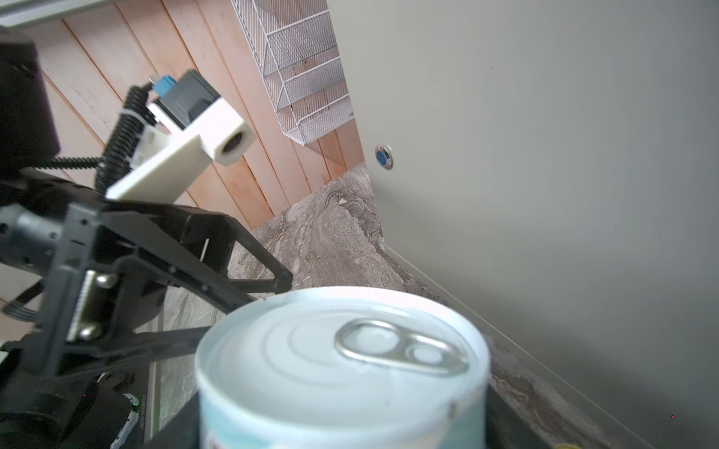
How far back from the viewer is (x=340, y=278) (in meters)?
0.40

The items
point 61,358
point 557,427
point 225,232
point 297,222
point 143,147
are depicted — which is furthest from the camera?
point 297,222

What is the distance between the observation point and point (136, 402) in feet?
1.08

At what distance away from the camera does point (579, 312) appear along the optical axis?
16.9 centimetres

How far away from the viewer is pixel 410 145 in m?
0.23

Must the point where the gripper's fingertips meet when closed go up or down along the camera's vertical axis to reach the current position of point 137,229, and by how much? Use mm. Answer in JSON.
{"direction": "up", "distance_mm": 46}

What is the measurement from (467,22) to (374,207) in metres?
0.38

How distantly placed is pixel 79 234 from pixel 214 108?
9.0cm

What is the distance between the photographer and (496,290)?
0.23 m

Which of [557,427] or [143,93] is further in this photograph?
[143,93]

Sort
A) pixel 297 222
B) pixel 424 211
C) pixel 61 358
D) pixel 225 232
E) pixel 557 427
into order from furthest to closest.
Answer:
pixel 297 222 → pixel 424 211 → pixel 225 232 → pixel 61 358 → pixel 557 427

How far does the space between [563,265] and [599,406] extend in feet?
0.42

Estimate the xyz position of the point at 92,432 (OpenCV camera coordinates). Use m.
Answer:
(-0.261, 0.210, 0.262)

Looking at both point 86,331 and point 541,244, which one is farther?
point 541,244

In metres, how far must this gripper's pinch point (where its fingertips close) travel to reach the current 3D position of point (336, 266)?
0.33

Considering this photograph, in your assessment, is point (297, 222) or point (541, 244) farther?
point (297, 222)

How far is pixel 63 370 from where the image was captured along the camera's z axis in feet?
0.33

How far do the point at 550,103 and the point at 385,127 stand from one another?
139mm

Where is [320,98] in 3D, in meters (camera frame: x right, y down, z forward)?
(-0.046, -0.238, 0.529)

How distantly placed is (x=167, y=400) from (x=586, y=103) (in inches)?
7.53

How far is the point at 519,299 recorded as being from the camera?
0.692ft

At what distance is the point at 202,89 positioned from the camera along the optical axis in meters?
0.15

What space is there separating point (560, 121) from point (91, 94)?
0.62 metres

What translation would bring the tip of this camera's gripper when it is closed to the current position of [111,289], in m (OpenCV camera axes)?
(-0.100, -0.022, 0.015)

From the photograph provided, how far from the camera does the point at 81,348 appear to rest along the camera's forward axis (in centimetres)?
10.0

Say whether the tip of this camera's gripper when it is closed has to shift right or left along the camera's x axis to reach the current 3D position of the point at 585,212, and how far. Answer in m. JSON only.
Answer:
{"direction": "right", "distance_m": 0.133}

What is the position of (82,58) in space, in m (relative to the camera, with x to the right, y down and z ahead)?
(-0.412, -0.241, 0.398)
